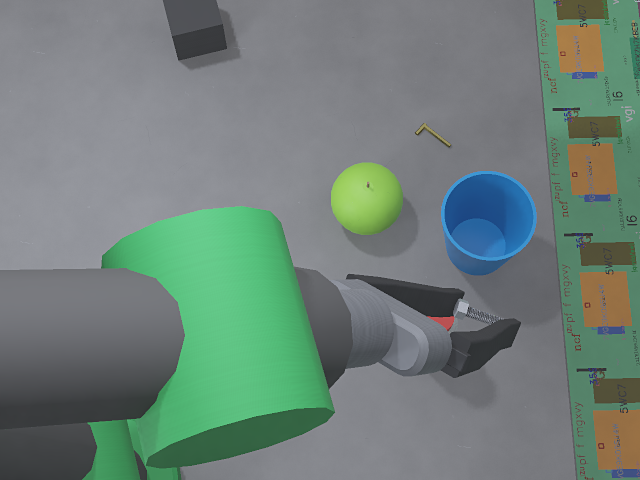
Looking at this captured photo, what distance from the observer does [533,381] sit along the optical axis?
1.091m

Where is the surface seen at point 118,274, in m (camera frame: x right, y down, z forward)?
(-0.095, 0.016, 0.550)

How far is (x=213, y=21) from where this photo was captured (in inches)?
45.56

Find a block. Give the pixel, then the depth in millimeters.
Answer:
(195,27), 1155 millimeters

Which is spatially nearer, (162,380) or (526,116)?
(162,380)

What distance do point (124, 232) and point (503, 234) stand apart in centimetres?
37.1

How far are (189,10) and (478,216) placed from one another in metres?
0.353

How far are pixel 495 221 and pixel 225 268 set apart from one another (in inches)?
24.39

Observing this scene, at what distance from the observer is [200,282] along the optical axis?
0.548m

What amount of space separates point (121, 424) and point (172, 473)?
0.168 meters

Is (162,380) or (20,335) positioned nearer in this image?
(20,335)

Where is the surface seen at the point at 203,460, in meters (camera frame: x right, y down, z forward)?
(-0.060, 0.114, 0.599)

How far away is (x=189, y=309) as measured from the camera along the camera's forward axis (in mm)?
544

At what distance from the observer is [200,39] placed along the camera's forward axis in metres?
1.173

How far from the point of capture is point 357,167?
110.1 centimetres

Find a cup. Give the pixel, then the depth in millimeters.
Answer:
(486, 221), 1138 millimeters

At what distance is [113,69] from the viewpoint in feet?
3.933

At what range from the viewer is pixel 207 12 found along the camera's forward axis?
1160 millimetres

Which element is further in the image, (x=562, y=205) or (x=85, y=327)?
(x=562, y=205)
